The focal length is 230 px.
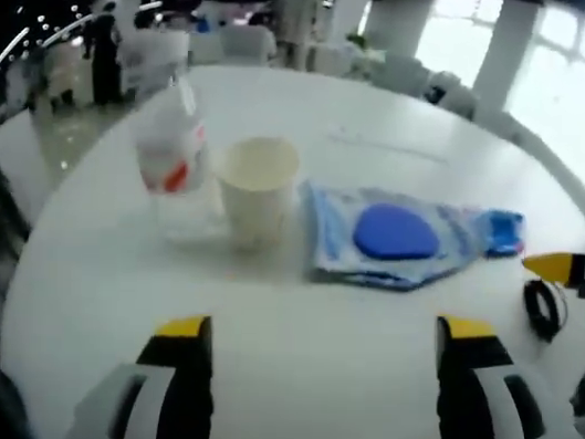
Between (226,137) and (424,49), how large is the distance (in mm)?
4360

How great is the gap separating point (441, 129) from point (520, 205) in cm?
36.5

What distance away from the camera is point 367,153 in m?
0.386

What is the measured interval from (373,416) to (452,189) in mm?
393

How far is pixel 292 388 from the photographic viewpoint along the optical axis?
0.446 ft

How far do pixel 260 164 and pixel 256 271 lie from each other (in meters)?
0.091

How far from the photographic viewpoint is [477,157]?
53.4 centimetres

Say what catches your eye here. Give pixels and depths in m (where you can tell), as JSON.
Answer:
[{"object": "paper cup", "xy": [256, 189], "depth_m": 0.166}, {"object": "wipes pack", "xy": [396, 233], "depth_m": 0.238}, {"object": "clear bottle", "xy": [174, 156]}]

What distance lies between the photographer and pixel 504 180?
474mm

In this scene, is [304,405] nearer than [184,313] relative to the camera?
Yes

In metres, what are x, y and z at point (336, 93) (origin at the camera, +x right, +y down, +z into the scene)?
(0.127, -0.392, 0.647)

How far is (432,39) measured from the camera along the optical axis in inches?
98.16

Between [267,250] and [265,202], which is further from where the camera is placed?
[267,250]

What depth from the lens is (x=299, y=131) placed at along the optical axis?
404mm

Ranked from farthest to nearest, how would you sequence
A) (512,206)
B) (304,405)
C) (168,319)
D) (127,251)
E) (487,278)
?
(512,206)
(487,278)
(127,251)
(168,319)
(304,405)

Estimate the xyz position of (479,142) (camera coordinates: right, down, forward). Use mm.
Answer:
(741, -322, 689)

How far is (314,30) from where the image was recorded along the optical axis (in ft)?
6.211

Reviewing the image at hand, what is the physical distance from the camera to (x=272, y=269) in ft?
0.674
